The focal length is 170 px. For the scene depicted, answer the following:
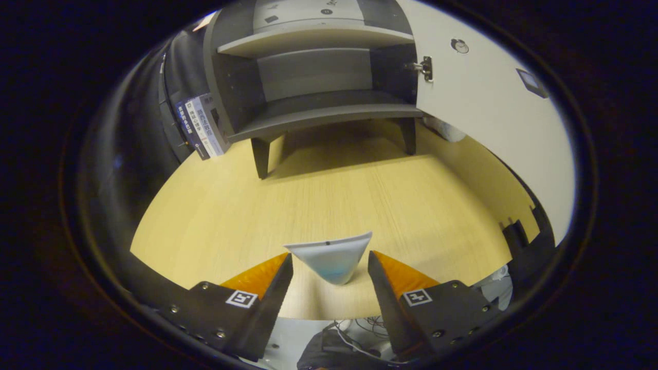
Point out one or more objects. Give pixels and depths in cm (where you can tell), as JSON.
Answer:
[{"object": "metal hinge", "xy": [425, 68]}, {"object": "small dark grey cabinet", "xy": [313, 110], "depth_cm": 27.4}, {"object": "light wooden tabletop", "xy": [216, 216], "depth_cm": 27.1}]

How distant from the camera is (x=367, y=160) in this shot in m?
0.358

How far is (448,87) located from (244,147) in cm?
55.7

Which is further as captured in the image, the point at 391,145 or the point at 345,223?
the point at 391,145

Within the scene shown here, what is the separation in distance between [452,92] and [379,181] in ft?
0.741

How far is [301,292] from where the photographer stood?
171mm

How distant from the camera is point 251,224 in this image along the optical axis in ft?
0.837

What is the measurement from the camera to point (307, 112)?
268mm

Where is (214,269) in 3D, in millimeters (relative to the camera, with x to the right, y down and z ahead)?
(-188, 141, 189)

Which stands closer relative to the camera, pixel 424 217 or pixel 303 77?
pixel 424 217

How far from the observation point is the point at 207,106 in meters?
0.342

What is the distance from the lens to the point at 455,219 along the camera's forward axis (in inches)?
8.82

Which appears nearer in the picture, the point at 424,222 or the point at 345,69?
the point at 424,222

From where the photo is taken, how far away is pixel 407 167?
0.331 m

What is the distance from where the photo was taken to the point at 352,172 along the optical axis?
1.086ft

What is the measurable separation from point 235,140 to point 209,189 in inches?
7.55

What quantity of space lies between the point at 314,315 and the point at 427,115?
0.407 meters

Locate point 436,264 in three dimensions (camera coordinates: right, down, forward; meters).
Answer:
(0.138, 0.113, 0.176)
